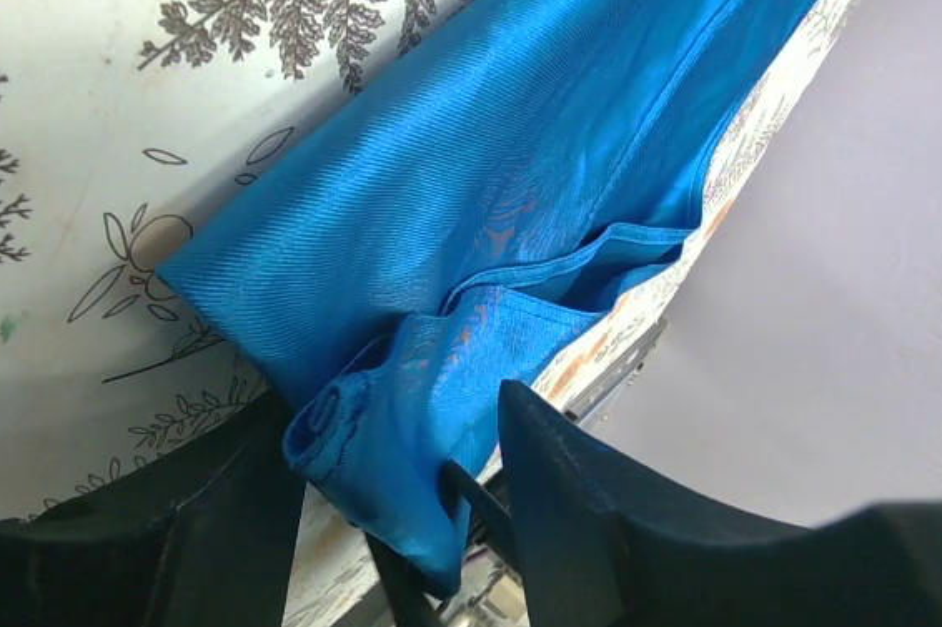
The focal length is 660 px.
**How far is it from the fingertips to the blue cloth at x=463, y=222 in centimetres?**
4

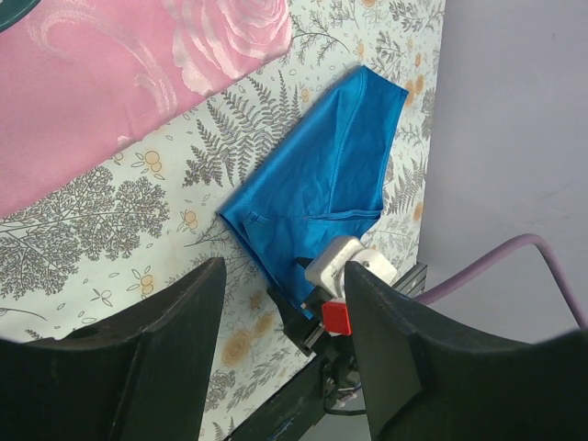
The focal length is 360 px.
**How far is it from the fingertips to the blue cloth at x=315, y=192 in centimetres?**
28

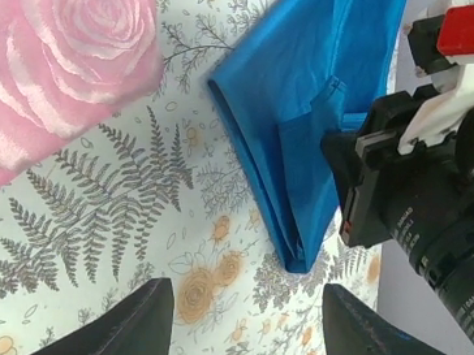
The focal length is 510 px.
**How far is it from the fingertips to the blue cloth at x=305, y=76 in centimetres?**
34

